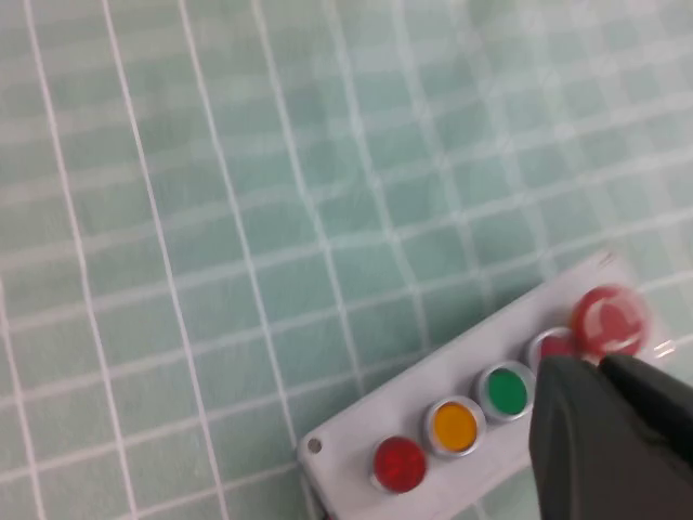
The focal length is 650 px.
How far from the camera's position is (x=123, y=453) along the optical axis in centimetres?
37.7

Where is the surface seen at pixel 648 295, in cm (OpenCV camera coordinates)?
(20.4, 1.8, 43.7)

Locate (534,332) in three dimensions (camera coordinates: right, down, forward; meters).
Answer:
(0.104, 0.034, 0.351)

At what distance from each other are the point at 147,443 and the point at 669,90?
43.1 centimetres

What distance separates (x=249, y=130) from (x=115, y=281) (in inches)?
5.10

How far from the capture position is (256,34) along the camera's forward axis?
0.449 m

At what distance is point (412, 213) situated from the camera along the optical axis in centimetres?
43.3

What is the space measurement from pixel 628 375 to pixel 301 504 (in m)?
0.305

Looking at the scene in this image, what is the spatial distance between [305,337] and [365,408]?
0.085 m

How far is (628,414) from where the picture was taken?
0.309ft

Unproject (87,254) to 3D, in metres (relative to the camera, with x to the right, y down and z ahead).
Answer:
(-0.154, -0.009, 0.403)

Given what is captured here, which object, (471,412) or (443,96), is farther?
(443,96)

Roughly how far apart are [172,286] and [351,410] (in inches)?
5.62

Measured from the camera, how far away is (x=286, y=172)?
43.0 cm

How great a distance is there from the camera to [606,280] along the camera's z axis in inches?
14.51

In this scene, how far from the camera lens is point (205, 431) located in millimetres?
384

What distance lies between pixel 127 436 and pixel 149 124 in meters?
0.196

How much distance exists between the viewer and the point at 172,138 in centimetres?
42.7

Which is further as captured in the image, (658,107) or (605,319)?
(658,107)

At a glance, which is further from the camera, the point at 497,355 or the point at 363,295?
the point at 363,295

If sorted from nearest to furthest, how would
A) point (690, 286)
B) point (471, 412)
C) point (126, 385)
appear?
point (471, 412) < point (126, 385) < point (690, 286)

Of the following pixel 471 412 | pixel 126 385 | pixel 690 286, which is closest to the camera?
pixel 471 412

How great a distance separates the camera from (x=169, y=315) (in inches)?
15.70
